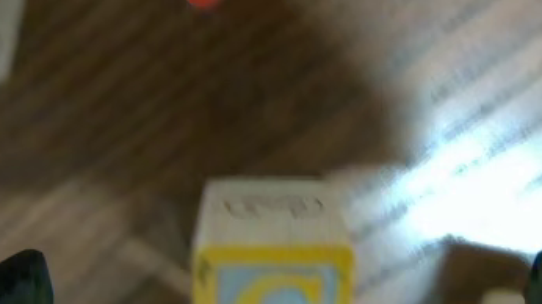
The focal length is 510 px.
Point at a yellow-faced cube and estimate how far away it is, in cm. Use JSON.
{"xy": [271, 248], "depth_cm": 9.3}
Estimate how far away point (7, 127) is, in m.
0.12
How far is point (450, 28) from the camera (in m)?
0.12
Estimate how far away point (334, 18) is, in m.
0.11
